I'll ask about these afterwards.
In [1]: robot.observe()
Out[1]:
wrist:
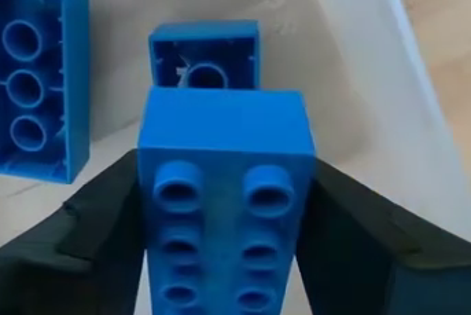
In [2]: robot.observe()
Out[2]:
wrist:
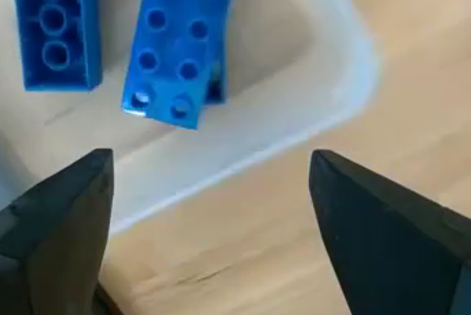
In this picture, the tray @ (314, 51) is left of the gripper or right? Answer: Right
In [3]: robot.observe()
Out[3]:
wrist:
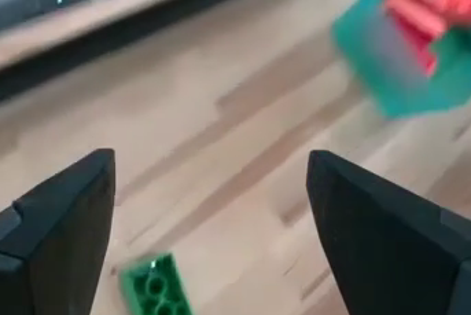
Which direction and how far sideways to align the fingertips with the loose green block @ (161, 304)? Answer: 21 mm left
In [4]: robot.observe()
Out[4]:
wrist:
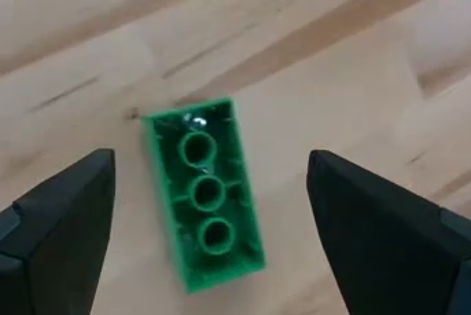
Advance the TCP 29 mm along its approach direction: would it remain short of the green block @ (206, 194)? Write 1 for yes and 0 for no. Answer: 1
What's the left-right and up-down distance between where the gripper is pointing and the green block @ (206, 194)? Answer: 0 mm left; 35 mm down
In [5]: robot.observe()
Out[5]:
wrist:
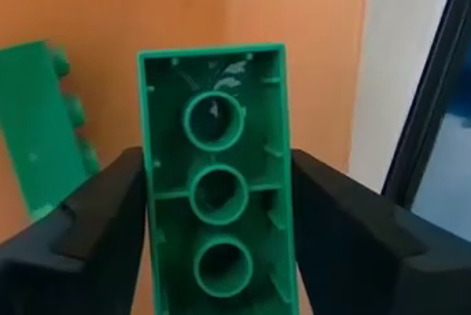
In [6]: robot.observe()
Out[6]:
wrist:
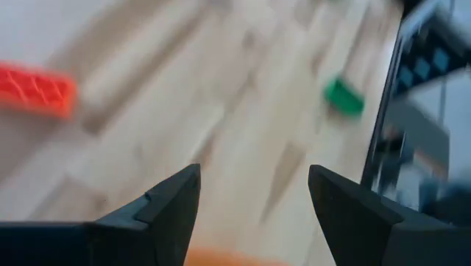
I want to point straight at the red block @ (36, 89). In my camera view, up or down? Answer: Up
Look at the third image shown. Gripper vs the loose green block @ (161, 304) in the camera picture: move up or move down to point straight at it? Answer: Down
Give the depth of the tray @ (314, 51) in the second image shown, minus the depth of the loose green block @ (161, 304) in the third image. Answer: -63 mm
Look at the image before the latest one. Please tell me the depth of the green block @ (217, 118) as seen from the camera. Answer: 102 mm
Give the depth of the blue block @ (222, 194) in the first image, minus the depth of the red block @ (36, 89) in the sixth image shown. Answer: -114 mm
